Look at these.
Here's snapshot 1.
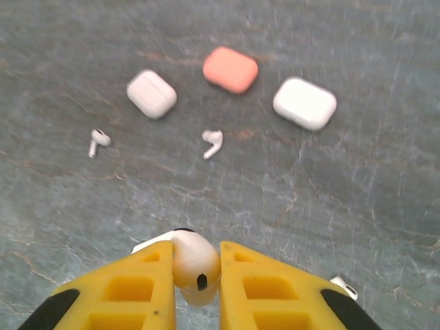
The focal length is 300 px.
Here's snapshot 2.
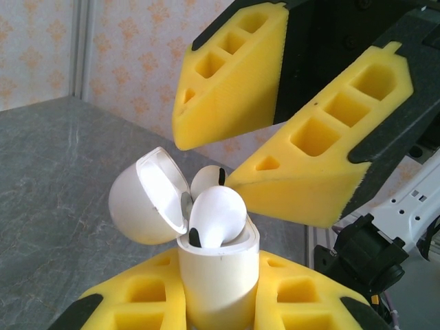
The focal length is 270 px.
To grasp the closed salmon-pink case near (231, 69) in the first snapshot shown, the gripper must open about 4.4 cm.
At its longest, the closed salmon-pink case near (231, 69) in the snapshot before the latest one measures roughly 6.3 cm.
